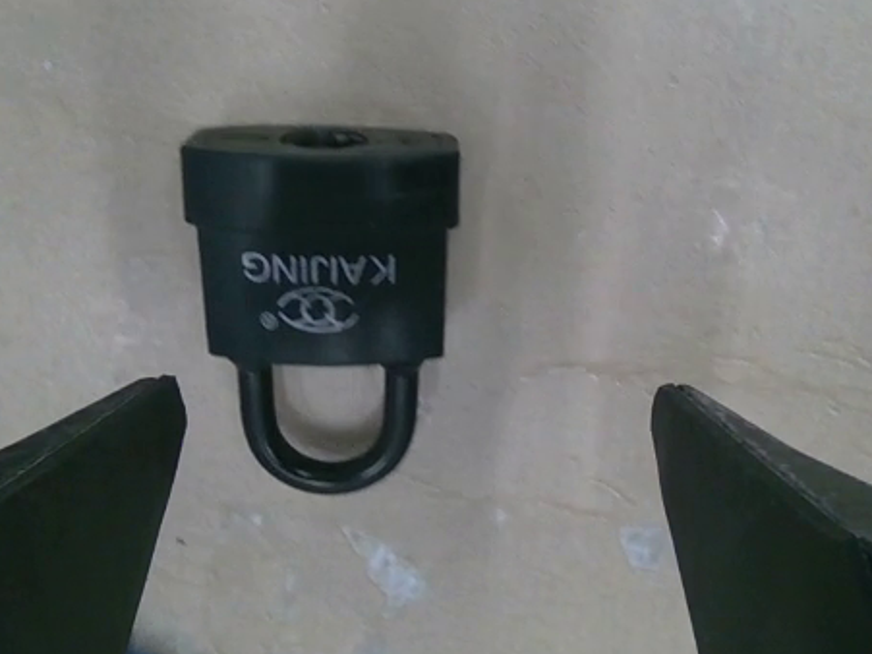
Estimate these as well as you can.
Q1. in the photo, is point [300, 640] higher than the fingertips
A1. No.

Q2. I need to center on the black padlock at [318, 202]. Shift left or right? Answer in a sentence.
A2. The answer is left.

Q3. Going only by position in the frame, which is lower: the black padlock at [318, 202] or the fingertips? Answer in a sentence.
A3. In the frame, the fingertips appear lower than the black padlock at [318, 202].

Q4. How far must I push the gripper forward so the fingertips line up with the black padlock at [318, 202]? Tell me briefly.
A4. 4.0 centimeters or so.

